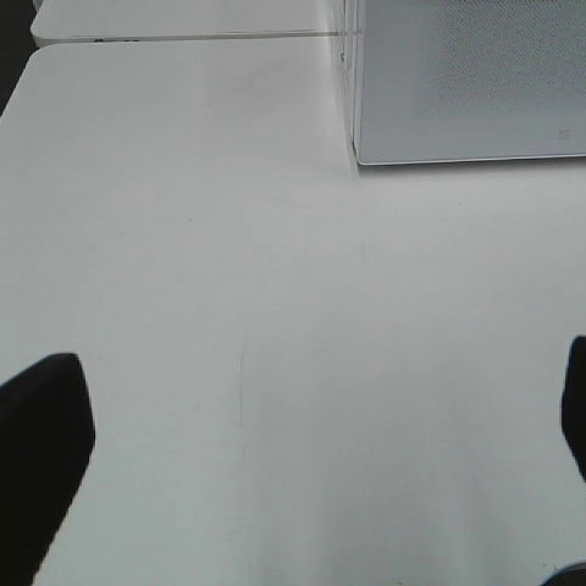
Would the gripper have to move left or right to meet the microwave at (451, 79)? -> right
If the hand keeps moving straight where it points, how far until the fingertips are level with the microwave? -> 38.9 centimeters
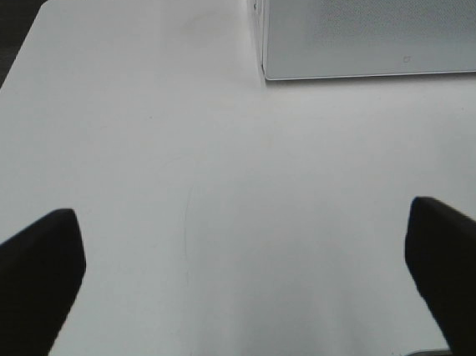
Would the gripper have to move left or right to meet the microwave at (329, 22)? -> right
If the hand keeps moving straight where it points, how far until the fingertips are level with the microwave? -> 37.0 centimeters
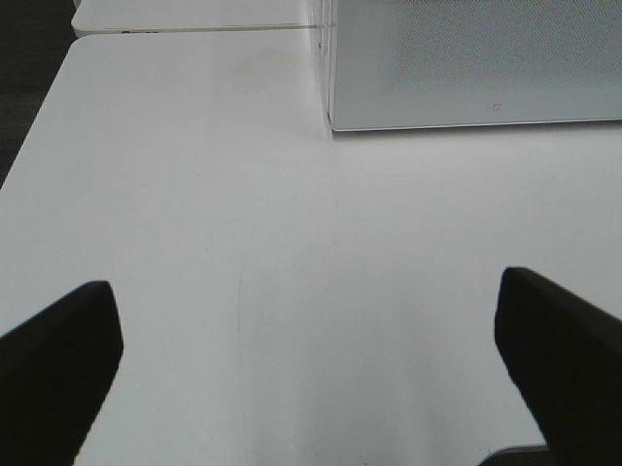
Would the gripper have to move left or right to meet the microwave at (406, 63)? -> right
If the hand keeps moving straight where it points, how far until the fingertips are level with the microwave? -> 37.1 centimeters
